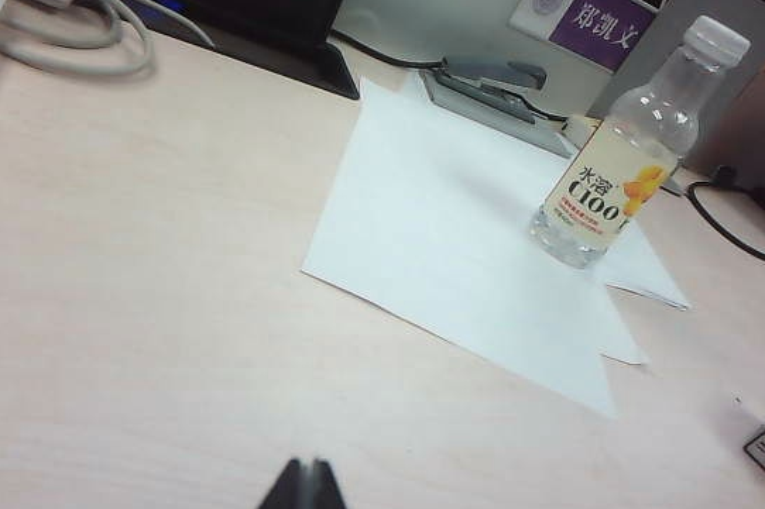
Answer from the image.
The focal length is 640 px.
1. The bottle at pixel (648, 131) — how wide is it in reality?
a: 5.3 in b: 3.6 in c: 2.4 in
c
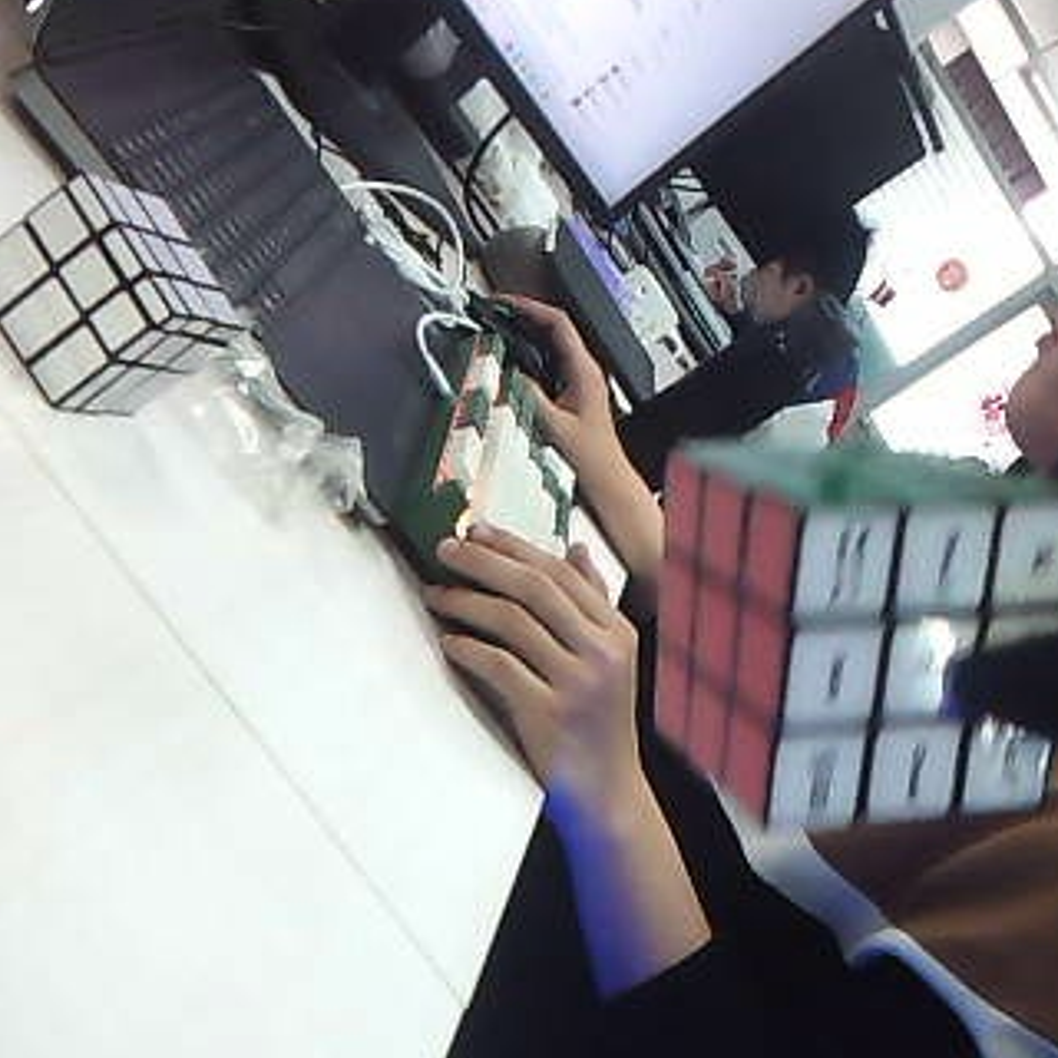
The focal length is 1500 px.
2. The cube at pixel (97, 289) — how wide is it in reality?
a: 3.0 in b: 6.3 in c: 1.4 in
a
